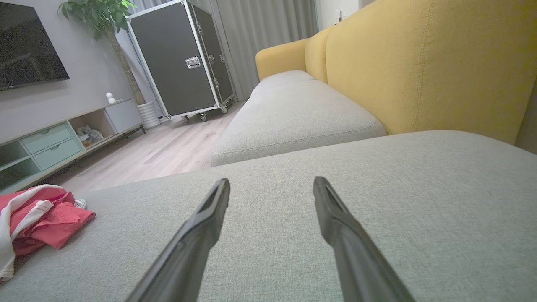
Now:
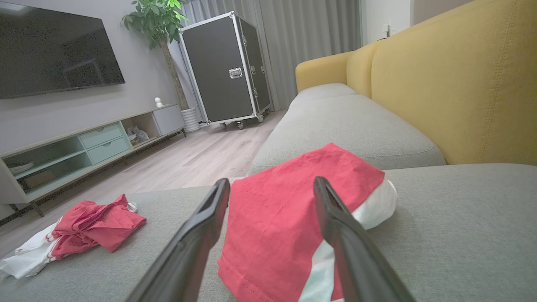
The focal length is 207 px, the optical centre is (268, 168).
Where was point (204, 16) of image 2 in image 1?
[155, 3]
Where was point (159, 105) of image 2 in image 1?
[111, 100]
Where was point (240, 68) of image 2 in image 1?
[197, 57]
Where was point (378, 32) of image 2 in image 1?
[332, 18]
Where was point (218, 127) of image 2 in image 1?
[180, 121]
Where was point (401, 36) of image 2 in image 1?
[348, 21]
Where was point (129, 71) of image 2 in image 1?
[73, 65]
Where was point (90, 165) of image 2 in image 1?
[38, 171]
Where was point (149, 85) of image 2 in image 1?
[98, 79]
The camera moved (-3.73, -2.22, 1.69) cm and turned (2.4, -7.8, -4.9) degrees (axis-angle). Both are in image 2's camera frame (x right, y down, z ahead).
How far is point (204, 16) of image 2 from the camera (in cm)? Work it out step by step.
In image 1: (155, 3)
Lens distortion: too large to triangulate
Estimated depth ≈ 326.8 cm
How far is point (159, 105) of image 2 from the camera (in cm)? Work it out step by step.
In image 1: (111, 100)
Lens distortion: small
Corrected for the turn = (111, 100) rotated by (-2.4, 7.8, 4.9) degrees = (158, 104)
Shift in x = 158 − 159 = -1 px, too small to triangulate
Estimated depth ≈ 282.5 cm
